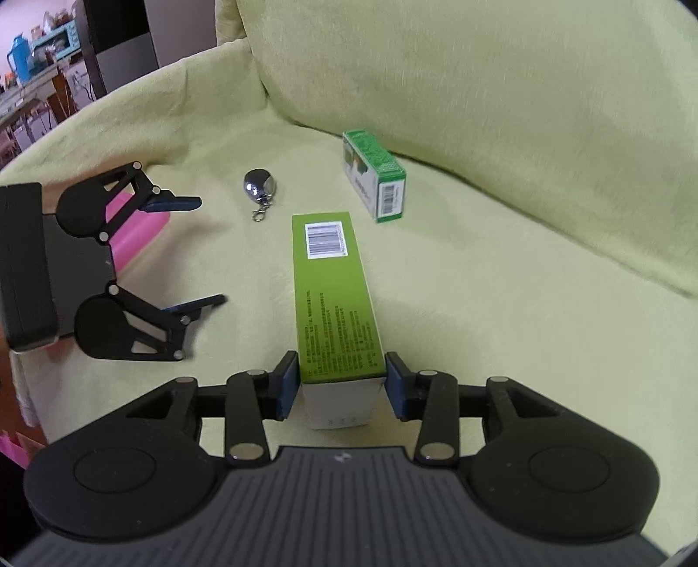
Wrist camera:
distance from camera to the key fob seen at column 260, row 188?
The key fob seen at column 260, row 188 is at a depth of 36 cm.
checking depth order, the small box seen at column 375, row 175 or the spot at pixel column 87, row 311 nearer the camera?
When the small box seen at column 375, row 175 and the spot at pixel column 87, row 311 are compared by distance to the camera, the closer is the spot at pixel column 87, row 311.
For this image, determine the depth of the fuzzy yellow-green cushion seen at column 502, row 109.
Looking through the camera, the fuzzy yellow-green cushion seen at column 502, row 109 is about 28 cm away.
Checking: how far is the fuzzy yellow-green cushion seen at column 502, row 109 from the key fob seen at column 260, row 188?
The direct distance between the fuzzy yellow-green cushion seen at column 502, row 109 and the key fob seen at column 260, row 188 works out to 28 cm.
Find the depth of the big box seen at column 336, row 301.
Along the camera's viewing axis, the big box seen at column 336, row 301 is 15 cm out.
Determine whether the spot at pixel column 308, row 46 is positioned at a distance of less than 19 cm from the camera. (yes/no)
no
